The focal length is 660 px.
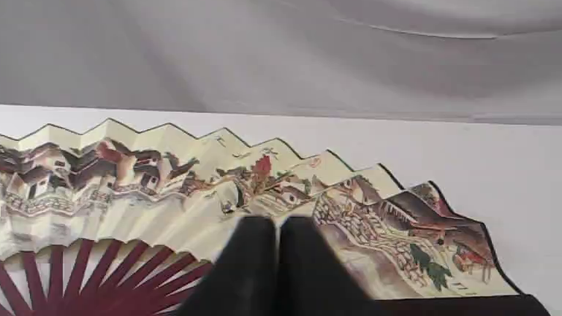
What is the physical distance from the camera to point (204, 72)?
55.25 inches

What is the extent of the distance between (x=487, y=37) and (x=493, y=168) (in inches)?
31.53

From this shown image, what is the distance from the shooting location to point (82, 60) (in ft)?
4.604

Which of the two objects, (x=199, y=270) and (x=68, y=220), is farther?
(x=68, y=220)

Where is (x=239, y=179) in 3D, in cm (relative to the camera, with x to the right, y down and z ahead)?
(-3.5, 1.8, 56.4)

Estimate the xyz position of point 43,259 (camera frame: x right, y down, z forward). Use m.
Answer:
(-0.162, 0.069, 0.463)

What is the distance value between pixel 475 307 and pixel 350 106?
39.66 inches

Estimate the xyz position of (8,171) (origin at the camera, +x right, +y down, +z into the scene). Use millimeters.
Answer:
(-229, 11, 562)

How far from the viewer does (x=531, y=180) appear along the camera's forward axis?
60.3cm

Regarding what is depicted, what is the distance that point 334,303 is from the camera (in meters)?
0.086

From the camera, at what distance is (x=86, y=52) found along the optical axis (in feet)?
4.573

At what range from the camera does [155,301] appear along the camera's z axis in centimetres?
41.4

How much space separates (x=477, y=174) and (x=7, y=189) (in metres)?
0.402

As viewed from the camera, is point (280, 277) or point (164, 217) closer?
point (280, 277)

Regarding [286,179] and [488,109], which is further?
[488,109]

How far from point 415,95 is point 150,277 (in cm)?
106.1

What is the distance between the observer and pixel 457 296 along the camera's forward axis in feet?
1.479

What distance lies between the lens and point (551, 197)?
579 millimetres

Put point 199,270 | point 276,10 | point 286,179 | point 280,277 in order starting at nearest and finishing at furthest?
1. point 280,277
2. point 199,270
3. point 286,179
4. point 276,10

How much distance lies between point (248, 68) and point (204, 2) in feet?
0.552

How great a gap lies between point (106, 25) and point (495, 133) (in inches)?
36.67

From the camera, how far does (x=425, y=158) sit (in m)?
0.629

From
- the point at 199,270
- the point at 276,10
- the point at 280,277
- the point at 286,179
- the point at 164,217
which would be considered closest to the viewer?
the point at 280,277
